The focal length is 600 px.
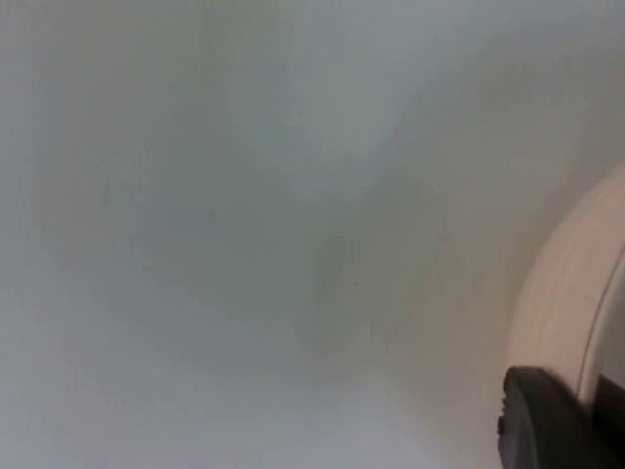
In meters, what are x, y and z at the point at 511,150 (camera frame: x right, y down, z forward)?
(0.057, -0.028, 0.177)

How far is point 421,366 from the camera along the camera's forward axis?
0.567 ft

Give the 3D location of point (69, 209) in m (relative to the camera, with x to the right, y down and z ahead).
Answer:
(-0.063, -0.009, 0.155)

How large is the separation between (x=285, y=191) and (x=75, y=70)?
0.203 ft

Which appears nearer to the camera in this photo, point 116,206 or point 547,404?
point 547,404

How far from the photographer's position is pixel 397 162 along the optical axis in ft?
0.560

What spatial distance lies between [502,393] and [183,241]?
101mm

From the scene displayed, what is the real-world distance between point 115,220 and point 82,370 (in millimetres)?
40

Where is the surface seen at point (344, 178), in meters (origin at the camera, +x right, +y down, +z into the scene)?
(0.008, -0.019, 0.168)

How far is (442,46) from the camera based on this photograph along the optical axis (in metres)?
0.173

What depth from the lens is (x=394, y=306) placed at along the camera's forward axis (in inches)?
6.74

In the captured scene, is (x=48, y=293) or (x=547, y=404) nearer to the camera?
(x=547, y=404)

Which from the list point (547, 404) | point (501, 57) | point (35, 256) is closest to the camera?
point (547, 404)

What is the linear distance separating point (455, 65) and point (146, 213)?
96 millimetres

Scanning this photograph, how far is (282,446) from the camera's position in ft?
0.546

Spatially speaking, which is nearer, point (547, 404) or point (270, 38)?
point (547, 404)

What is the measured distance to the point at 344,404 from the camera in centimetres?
16.9

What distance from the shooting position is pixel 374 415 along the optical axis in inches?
6.73

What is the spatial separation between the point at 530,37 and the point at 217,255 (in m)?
0.111

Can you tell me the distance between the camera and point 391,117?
0.170m

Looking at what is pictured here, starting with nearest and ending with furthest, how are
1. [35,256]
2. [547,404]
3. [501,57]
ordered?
[547,404] < [35,256] < [501,57]

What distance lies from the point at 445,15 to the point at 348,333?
0.095m

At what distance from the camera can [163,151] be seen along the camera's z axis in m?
0.159
